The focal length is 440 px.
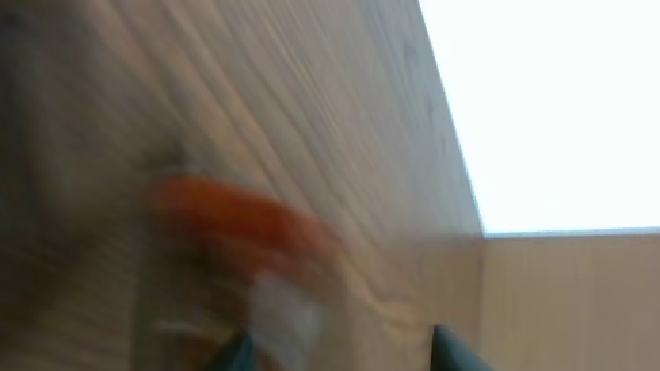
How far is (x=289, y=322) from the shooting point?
22.5 centimetres

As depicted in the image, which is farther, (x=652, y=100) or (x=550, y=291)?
(x=550, y=291)

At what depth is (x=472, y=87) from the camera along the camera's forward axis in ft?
1.874

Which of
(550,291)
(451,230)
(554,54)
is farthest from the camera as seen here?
(550,291)

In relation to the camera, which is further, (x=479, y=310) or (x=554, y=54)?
(x=479, y=310)

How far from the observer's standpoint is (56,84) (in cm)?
13.0

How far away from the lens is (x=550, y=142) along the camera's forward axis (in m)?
0.619

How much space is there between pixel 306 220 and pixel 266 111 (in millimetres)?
66

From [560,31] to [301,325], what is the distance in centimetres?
44.9

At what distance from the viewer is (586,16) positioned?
47.4 cm

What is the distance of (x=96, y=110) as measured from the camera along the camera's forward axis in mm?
141

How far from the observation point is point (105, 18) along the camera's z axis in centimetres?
14.7

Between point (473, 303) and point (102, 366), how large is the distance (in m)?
0.649

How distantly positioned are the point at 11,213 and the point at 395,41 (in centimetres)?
36.3

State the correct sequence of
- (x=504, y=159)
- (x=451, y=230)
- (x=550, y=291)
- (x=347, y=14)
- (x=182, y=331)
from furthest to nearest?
(x=550, y=291)
(x=504, y=159)
(x=451, y=230)
(x=347, y=14)
(x=182, y=331)

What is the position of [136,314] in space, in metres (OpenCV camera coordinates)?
(-0.065, 0.044, 0.146)

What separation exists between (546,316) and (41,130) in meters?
0.783

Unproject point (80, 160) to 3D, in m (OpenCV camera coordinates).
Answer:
(-0.076, -0.008, 0.135)

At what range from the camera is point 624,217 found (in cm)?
70.9

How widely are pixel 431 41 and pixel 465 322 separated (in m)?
0.394

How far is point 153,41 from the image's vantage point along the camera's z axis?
16.4cm

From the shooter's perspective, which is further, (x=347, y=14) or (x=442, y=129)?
(x=442, y=129)

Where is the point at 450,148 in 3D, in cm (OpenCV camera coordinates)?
(16.6, -5.1, 60.4)
